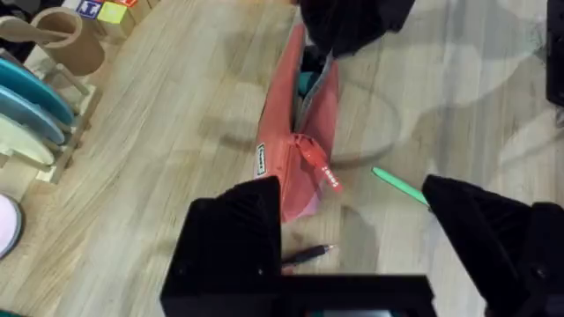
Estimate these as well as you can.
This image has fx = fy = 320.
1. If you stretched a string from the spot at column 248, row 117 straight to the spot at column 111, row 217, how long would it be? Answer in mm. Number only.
201
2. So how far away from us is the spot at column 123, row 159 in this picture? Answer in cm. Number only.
38.7
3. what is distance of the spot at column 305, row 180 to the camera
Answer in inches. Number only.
12.5
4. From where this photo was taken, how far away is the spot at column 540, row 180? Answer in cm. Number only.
42.0
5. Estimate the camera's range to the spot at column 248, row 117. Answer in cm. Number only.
41.6
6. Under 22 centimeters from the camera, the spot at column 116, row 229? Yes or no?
no
